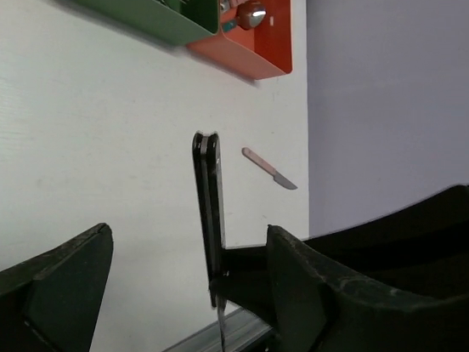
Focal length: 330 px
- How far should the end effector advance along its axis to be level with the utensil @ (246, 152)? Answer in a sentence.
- The forward distance from the fingertips along the tool axis to the utensil @ (246, 152) is 322 millimeters.
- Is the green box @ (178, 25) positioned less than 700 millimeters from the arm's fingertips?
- yes
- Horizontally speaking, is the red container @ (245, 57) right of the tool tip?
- yes
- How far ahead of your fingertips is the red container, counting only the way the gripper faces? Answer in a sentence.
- In the pointing direction, the distance still to close between the jaws and the red container is 363 millimeters.
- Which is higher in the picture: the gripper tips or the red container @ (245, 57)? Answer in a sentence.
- In the picture, the red container @ (245, 57) appears higher than the gripper tips.
